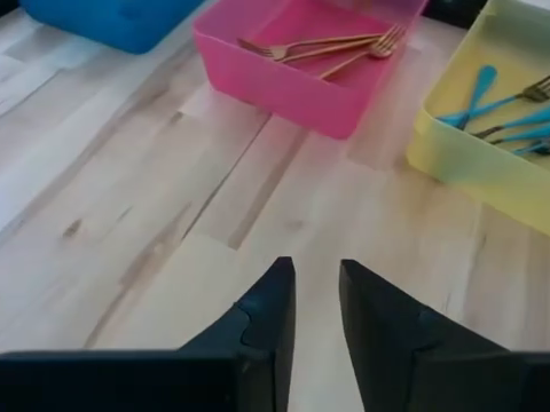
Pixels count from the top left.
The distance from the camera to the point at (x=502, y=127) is 38.8 centimeters.
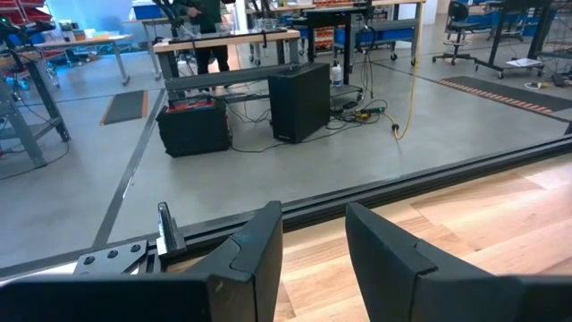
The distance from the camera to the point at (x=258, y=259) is 6.3 centimeters.
